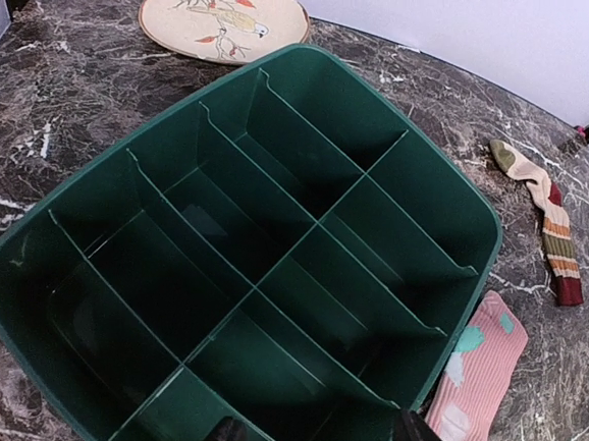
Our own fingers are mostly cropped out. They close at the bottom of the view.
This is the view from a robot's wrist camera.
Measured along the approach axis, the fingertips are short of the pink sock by 5.8 inches.
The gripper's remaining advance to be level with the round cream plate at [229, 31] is 13.5 inches.
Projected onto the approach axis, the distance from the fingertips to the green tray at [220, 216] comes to 7.7 inches.
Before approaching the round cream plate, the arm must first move 3.8 inches to the left and 6.8 inches up.
